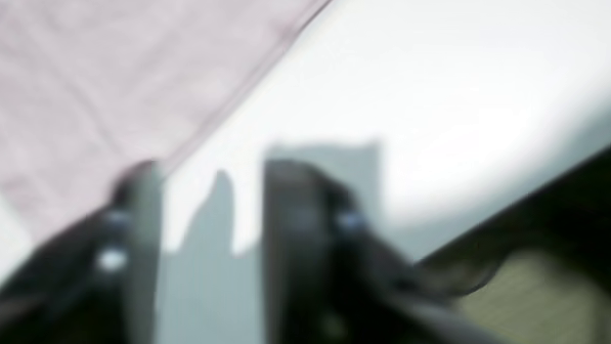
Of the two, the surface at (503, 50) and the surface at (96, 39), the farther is the surface at (96, 39).
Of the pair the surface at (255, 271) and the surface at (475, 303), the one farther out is the surface at (475, 303).
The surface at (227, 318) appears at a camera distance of 18 cm.
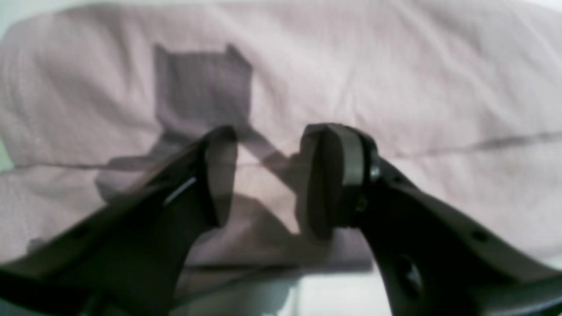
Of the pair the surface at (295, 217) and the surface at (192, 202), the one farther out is the surface at (295, 217).
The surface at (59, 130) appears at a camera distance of 12 cm.
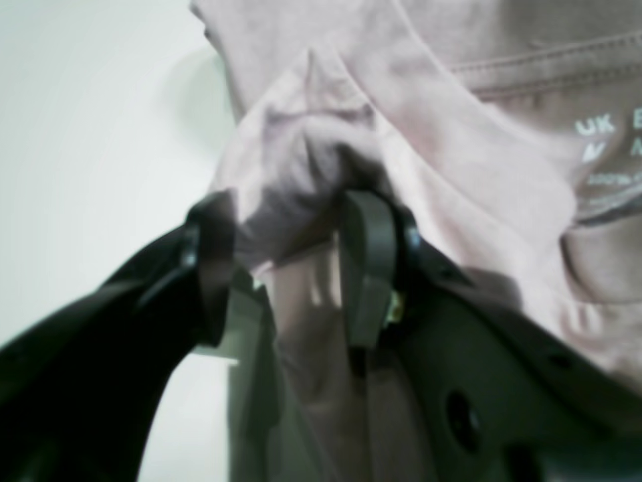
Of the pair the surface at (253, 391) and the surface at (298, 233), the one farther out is the surface at (253, 391).
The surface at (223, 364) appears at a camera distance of 15 cm.
